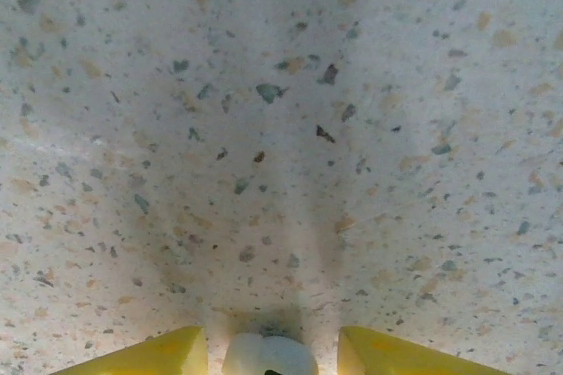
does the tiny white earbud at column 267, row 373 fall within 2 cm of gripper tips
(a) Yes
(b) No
a

